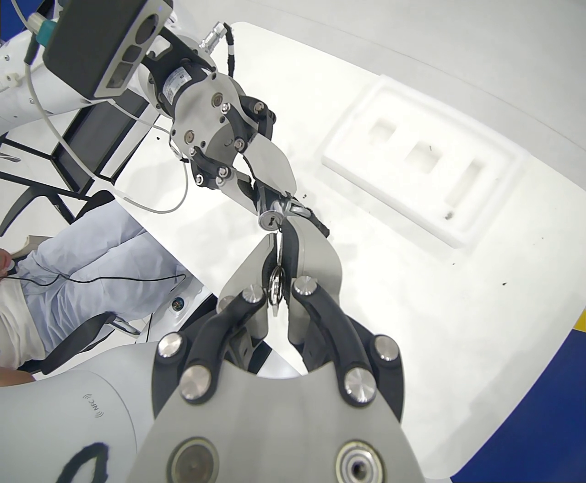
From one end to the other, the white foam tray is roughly 12.9 inches.
